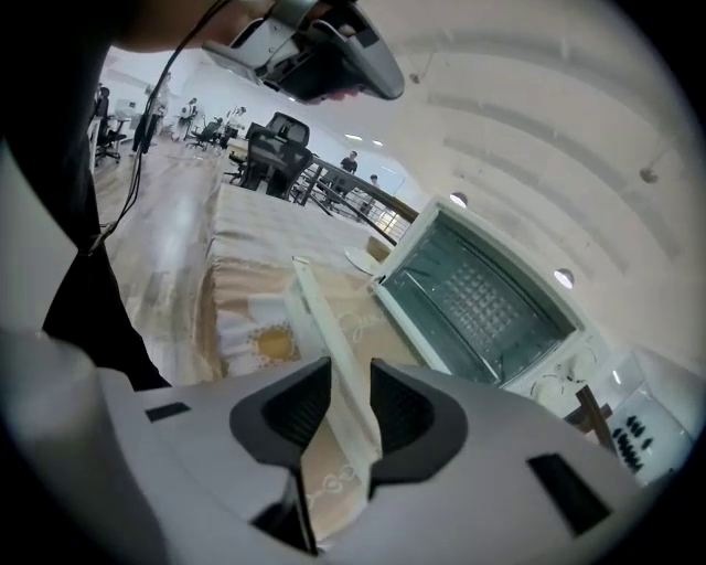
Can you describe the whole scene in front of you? My gripper jaws are around a long, pale strip-like object above a table covered with a patterned cloth, next to a white toaster oven with a glass front. A person's arm and another gripper-like device are at the top of the view. Behind them is a bright, open room with a wood-look floor, office chairs and a few people in the distance.
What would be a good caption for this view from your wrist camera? A gripper reaches over a cloth-covered table beside a white toaster oven in a bright, open workspace.
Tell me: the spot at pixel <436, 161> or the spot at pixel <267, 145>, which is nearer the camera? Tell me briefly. Looks like the spot at pixel <267, 145>.
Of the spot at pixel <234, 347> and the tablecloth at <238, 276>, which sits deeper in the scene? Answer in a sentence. It's the tablecloth at <238, 276>.
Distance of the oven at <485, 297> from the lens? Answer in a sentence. It's 27.6 cm away.
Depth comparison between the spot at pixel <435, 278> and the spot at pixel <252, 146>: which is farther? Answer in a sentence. I'd go with the spot at pixel <252, 146>.
